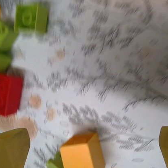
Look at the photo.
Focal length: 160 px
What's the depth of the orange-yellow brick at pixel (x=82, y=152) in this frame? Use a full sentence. The distance between the lens and the orange-yellow brick at pixel (x=82, y=152) is 15 centimetres.
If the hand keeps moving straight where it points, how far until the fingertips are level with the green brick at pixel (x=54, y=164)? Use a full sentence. The approach-axis offset between the TCP and the green brick at pixel (x=54, y=164) is 4 centimetres.
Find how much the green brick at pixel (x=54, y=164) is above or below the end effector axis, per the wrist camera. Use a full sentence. In the gripper frame, the vertical correction needed to align with the green brick at pixel (x=54, y=164) is 8 centimetres down.
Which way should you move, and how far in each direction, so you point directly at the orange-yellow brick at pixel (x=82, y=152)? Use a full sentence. Aiming the tool tip at the orange-yellow brick at pixel (x=82, y=152) without moving forward requires 1 centimetre left and 6 centimetres down.
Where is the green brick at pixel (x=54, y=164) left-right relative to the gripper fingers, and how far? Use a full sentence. The off-center distance of the green brick at pixel (x=54, y=164) from the gripper centerline is 4 centimetres left.
